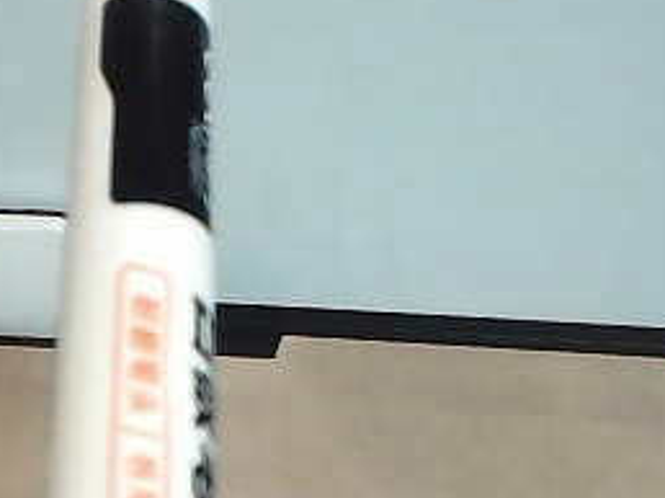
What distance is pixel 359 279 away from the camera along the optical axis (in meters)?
0.560

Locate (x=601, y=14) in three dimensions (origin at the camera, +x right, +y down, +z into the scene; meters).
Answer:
(0.109, -0.095, 0.494)

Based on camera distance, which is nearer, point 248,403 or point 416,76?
point 416,76

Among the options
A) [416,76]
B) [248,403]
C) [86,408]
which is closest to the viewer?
[86,408]

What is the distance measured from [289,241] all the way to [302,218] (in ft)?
0.045

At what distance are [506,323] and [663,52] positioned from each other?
0.144 meters

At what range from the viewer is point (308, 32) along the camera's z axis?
504mm

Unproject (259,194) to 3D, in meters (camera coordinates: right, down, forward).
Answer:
(-0.034, -0.025, 0.541)

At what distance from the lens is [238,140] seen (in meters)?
0.529

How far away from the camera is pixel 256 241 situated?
0.553 meters

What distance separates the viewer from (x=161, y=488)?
0.324 feet

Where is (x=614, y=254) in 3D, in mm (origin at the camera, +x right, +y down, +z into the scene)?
(128, 3, 545)

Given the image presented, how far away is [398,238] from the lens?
1.798ft

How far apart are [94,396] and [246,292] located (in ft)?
1.527

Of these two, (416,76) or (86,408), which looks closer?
(86,408)

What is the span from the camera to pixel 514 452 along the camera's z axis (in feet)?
5.208

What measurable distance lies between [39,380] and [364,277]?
4.145ft

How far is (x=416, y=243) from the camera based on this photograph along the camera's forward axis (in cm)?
54.9

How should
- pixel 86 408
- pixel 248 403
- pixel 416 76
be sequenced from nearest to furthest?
pixel 86 408 < pixel 416 76 < pixel 248 403

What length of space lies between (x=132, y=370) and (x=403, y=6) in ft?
1.348

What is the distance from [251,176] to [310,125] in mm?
37

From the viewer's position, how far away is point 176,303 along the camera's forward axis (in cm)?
11.0
